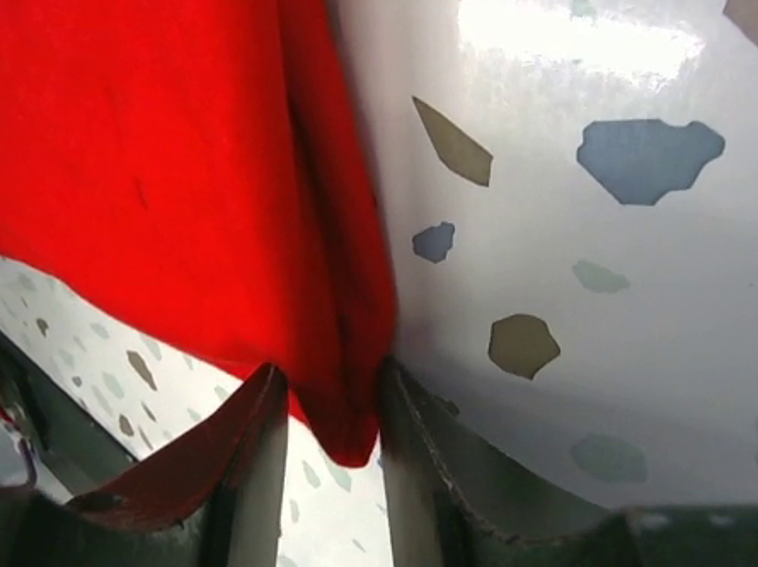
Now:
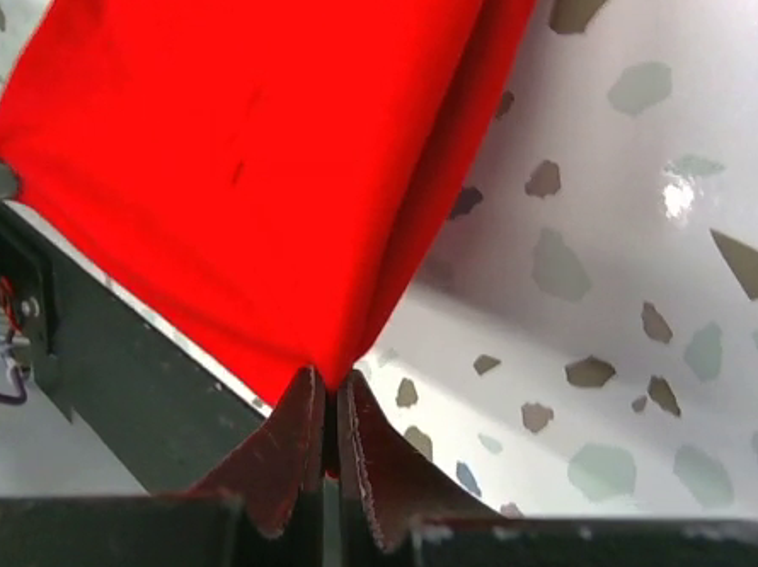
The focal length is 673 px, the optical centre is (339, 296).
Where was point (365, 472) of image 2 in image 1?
on the gripper
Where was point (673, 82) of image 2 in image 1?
[649, 469]
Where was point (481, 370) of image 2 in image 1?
out of view
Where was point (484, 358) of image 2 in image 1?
out of view
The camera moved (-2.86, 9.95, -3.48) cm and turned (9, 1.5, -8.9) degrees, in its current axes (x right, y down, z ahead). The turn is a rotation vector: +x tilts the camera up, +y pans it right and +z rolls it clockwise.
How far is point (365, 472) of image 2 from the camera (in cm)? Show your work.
In image 1: it moves with the camera, so can't triangulate
Depth ≈ 8.4 cm
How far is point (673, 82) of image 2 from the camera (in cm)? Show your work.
In image 1: (649, 469)
Lens distortion: small
Without the rotation = (649, 469) rotated by (-9, -1.5, 8.9) degrees = (606, 632)
Disparity in y = 632 - 82 = 550 px
Pixels from centre = 632 - 296 = 336 px
Depth = (focal length × move down - pixels from centre × move ahead) / disparity = (673 × 9.95 - 336 × (-3.48)) / 550 = (6696.35 - (-1169.28)) / 550 = 7865.63 / 550 = 14.3 cm
